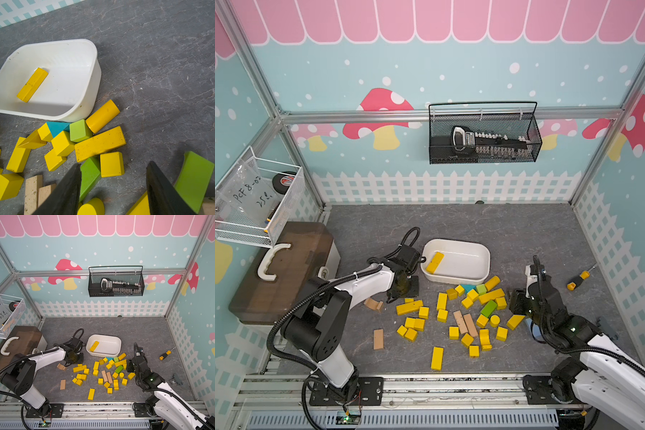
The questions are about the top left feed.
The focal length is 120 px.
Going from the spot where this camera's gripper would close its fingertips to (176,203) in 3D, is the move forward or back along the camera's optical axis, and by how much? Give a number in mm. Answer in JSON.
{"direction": "back", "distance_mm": 36}

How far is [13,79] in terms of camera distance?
324 mm

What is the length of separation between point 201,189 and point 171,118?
0.320 ft

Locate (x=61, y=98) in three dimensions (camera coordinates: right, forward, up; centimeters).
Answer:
(-10.8, 29.0, 2.1)

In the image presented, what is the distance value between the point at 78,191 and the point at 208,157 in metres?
0.19

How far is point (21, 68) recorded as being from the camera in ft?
1.10

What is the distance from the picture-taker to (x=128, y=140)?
21.4cm

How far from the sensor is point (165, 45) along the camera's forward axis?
0.857ft

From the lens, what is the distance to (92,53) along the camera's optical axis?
0.817ft

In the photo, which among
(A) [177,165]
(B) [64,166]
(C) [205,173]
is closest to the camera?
(C) [205,173]

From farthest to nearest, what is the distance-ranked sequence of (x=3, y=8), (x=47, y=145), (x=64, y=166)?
1. (x=3, y=8)
2. (x=47, y=145)
3. (x=64, y=166)

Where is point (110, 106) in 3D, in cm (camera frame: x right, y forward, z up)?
(0.6, 21.7, 0.2)

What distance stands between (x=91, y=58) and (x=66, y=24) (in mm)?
228

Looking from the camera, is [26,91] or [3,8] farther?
[3,8]

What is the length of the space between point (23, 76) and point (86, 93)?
24.6 centimetres

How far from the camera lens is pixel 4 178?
0.741ft

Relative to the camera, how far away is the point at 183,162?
179mm

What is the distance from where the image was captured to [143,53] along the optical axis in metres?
0.27

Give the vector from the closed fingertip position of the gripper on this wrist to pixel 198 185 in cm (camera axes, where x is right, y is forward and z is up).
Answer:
(10.5, 4.6, -3.9)

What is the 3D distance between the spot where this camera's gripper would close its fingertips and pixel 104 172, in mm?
92

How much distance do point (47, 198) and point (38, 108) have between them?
27.5 cm

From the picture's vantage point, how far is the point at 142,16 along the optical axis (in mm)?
317

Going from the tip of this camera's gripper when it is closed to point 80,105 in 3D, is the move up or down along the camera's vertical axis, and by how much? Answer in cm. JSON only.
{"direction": "up", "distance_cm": 5.2}

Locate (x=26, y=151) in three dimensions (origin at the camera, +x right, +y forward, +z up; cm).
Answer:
(-16.7, 25.9, -8.5)

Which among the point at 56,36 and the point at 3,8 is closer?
the point at 56,36

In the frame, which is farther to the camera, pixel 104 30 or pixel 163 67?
pixel 104 30

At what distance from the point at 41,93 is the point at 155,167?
0.32 m
